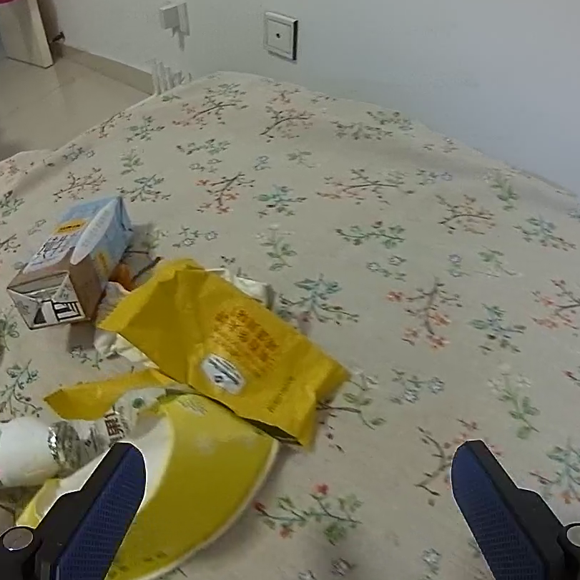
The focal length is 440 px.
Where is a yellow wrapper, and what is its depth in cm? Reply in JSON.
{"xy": [207, 334], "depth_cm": 21.8}
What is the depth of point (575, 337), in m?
0.27
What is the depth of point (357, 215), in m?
0.34
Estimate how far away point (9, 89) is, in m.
1.48
